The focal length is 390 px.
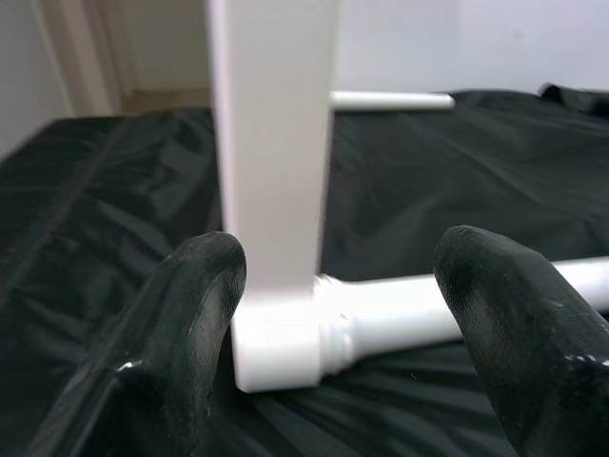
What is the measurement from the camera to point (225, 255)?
0.287ft

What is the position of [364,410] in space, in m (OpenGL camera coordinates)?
(0.026, -0.087, -0.183)

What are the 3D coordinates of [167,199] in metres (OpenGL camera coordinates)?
(-0.138, 0.027, -0.376)

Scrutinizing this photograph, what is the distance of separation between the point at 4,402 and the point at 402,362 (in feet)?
0.65

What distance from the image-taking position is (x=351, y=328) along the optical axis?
0.574 ft

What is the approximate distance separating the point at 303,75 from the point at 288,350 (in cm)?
10.8

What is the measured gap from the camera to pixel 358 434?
17.4 cm

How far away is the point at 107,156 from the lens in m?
0.47

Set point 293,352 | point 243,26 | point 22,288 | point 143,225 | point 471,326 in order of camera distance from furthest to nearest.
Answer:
point 143,225
point 22,288
point 293,352
point 243,26
point 471,326

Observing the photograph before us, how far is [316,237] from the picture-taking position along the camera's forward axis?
0.15 m

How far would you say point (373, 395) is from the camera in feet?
0.62

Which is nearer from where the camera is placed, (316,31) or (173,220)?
(316,31)

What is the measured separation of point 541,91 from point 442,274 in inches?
32.17

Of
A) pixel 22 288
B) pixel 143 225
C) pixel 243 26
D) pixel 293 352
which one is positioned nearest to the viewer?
pixel 243 26

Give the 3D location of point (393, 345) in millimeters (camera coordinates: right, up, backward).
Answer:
(41, -57, -189)

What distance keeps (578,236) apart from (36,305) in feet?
1.35

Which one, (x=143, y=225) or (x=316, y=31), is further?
(x=143, y=225)

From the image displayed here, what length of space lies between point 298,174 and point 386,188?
271mm

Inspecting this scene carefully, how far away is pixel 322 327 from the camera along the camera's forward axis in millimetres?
169

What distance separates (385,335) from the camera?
0.601ft

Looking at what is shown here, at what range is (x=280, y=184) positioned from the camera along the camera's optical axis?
0.468 ft

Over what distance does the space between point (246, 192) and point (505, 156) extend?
44.5 cm

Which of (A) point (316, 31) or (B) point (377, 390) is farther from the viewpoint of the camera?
(B) point (377, 390)
